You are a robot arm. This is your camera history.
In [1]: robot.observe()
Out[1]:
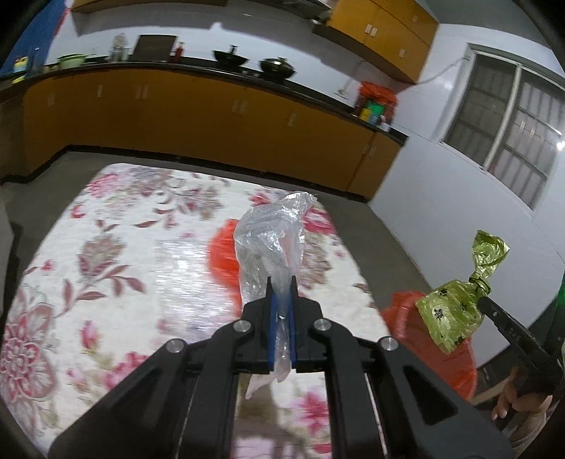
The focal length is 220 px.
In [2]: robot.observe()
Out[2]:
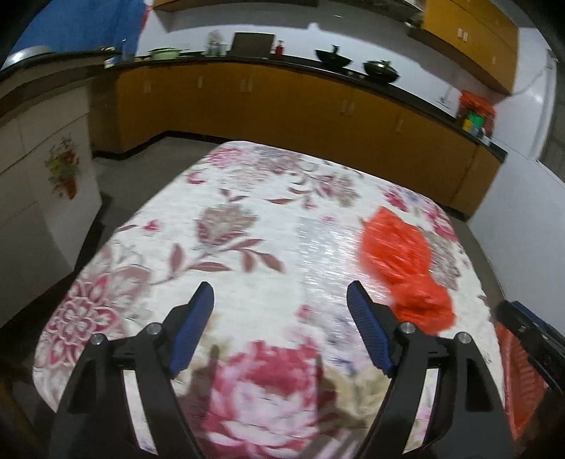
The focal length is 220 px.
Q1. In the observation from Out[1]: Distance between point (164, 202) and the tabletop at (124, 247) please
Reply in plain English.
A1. Just about 130 mm.

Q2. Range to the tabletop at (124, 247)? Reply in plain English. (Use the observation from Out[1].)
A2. About 247 mm.

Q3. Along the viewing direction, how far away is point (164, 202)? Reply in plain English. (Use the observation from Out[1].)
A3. Estimated at 353 mm.

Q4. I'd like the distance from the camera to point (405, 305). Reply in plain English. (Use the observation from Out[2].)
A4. Somewhere near 172 mm.

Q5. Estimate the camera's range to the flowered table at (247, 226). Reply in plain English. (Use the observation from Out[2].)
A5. 261 mm, roughly.

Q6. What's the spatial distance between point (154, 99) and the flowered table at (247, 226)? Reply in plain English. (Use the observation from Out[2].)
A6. They're about 1808 mm apart.

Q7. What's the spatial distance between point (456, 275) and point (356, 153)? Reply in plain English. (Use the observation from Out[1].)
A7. My estimate is 1338 mm.

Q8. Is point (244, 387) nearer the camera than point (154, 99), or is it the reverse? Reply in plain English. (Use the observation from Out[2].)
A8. That's point (244, 387).

